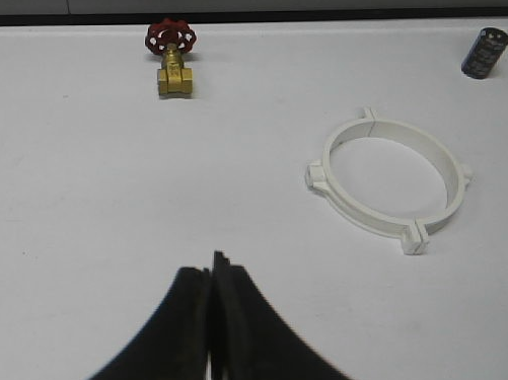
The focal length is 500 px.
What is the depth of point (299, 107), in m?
0.50
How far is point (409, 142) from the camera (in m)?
0.47
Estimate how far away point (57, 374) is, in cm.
32.6
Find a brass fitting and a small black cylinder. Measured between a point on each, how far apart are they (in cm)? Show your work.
Brass fitting: pixel (173, 76), depth ≈ 48.2 cm
Small black cylinder: pixel (491, 43), depth ≈ 51.0 cm
Difference in the image plane ≈ 32.3 cm
Depth difference = 51.0 - 48.2 = 2.8 cm
Straight-line distance = √(difference in the image plane² + depth difference²) = √(32.3² + 2.8²) = 32.4 cm
